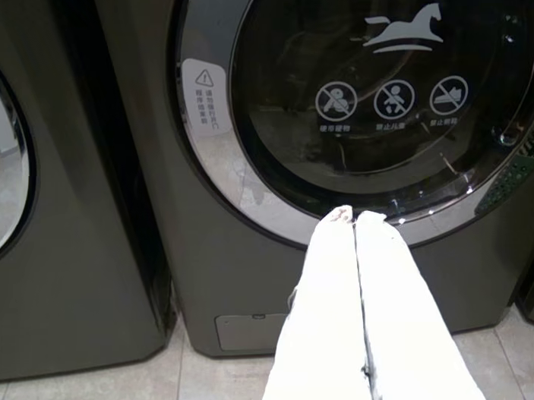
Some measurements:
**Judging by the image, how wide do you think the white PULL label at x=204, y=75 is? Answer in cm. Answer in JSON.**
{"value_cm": 5.2}

